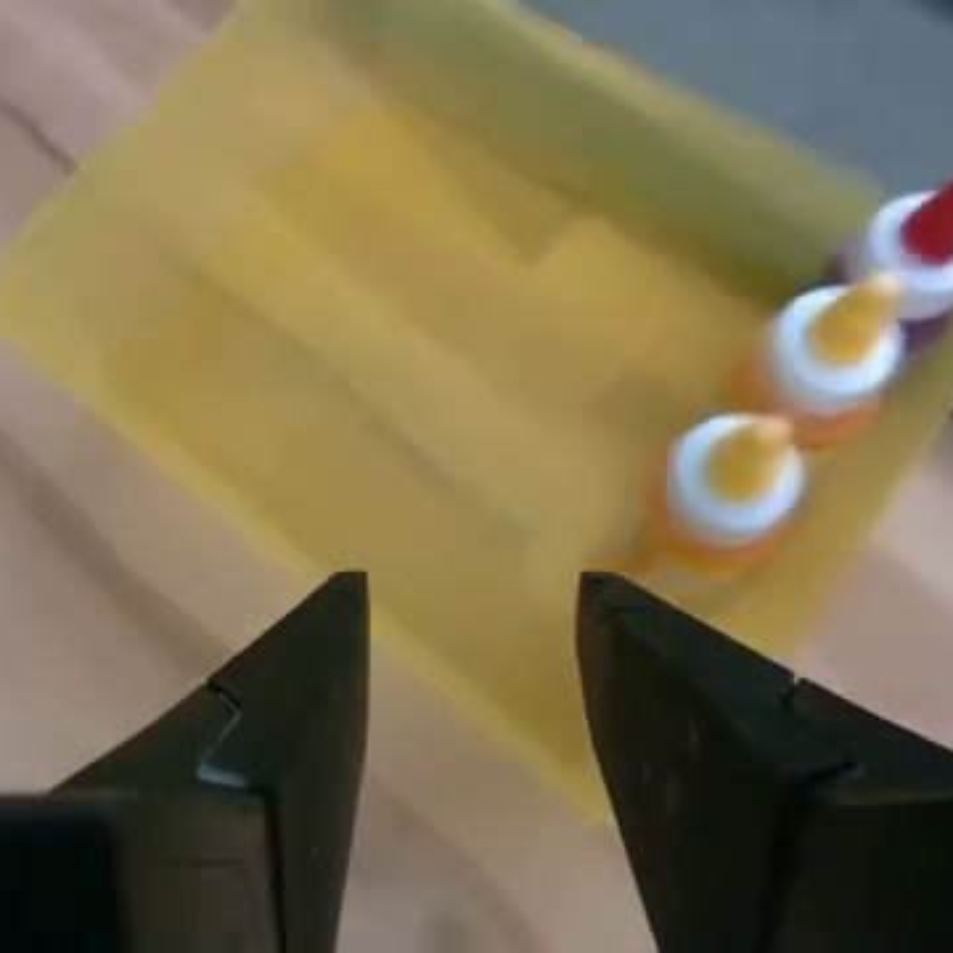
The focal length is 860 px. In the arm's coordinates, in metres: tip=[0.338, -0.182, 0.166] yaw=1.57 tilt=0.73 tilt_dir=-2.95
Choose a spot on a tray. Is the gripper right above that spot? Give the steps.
Tray: pixel (358, 345)
Where the gripper would land: (532, 720)
Gap right in the picture ≈ -0.057 m
Gap up in the picture ≈ 0.134 m
Picture right, in the arm's axes = (cos(yaw), sin(yaw)) = (cos(1.57), sin(1.57)) = (0.001, 1.000)
Picture up, in the arm's axes = (-sin(yaw), cos(yaw)) = (-1.000, 0.001)
Move = gap right × picture right + gap up × picture up = -0.057 × (0.001, 1.000) + 0.134 × (-1.000, 0.001) = (-0.134, -0.057) m
New position = tip + move = (0.338, -0.182) + (-0.134, -0.057) = (0.204, -0.239) m
Length of the move = √((-0.134)² + (-0.057)²) = 0.146 m
Lined up (within 0.02 m)? 0.146 ≥ 0.02, so no
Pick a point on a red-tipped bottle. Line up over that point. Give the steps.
Red-tipped bottle: pixel (930, 239)
Where the gripper would land: (532, 720)
Gap right in the picture ≈ 0.100 m
Gap up in the picture ≈ 0.098 m
Picture right, in the arm's axes = (cos(yaw), sin(yaw)) = (cos(1.57), sin(1.57)) = (0.001, 1.000)
Picture up, in the arm's axes = (-sin(yaw), cos(yaw)) = (-1.000, 0.001)
Move = gap right × picture right + gap up × picture up = 0.100 × (0.001, 1.000) + 0.098 × (-1.000, 0.001) = (-0.098, 0.100) m
New position = tip + move = (0.338, -0.182) + (-0.098, 0.100) = (0.240, -0.082) m
Length of the move = √((-0.098)² + 0.100²) = 0.140 m
Lined up before the move (within 0.02 m)? 0.140 ≥ 0.02, so no
